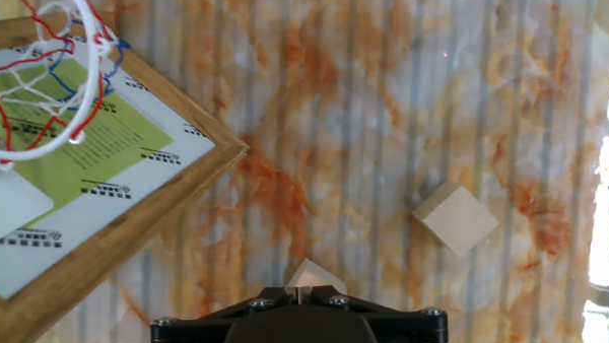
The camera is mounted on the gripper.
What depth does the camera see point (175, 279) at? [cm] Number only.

56.5

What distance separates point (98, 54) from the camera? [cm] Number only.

29.7

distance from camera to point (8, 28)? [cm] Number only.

44.6

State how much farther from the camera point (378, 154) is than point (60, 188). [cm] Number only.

19.3

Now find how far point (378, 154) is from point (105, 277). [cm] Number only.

33.7

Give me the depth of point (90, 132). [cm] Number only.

42.3

